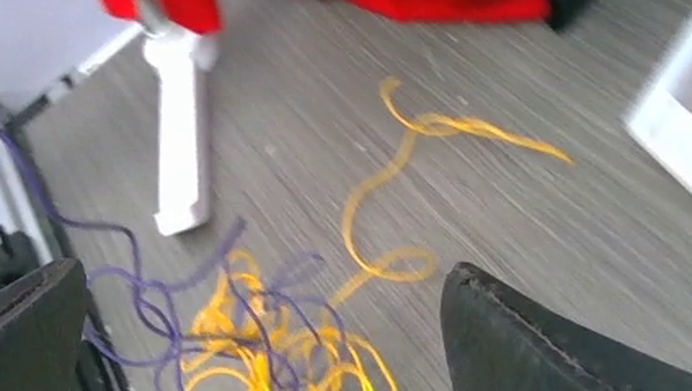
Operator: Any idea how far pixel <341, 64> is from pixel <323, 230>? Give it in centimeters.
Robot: 13.9
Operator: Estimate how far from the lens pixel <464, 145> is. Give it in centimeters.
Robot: 45.5
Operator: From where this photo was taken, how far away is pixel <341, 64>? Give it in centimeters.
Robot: 52.8
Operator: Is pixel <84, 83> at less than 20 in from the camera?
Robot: nope
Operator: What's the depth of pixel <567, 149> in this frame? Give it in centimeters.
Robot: 42.8
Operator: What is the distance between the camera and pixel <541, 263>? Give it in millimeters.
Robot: 400
